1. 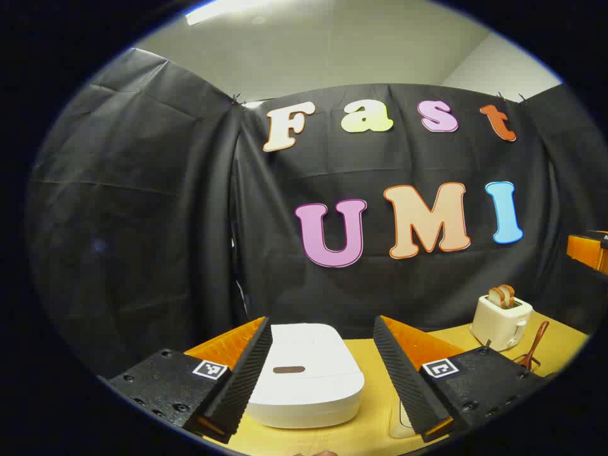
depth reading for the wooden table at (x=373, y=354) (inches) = 20.0
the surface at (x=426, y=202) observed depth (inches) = 25.1
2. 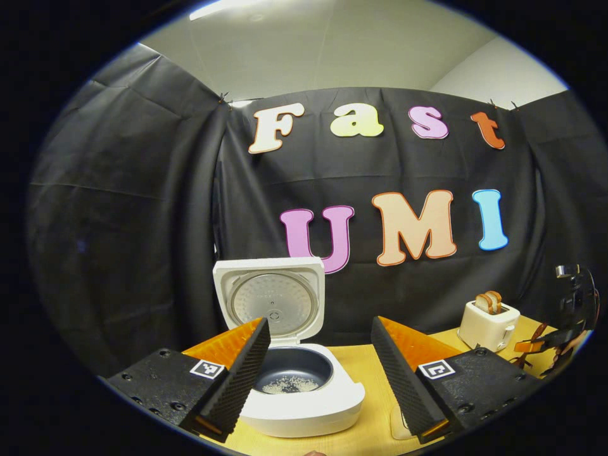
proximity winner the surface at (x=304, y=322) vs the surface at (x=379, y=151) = surface at (x=304, y=322)
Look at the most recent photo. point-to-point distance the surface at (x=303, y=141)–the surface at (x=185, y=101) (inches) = 22.6
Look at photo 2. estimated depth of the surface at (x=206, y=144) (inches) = 31.2
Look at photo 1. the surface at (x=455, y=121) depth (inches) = 22.8
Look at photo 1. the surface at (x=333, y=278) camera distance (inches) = 30.2
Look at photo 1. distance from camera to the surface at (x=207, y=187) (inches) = 30.2
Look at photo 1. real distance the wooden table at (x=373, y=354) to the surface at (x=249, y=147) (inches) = 44.5
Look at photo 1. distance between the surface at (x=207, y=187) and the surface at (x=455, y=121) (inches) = 44.4
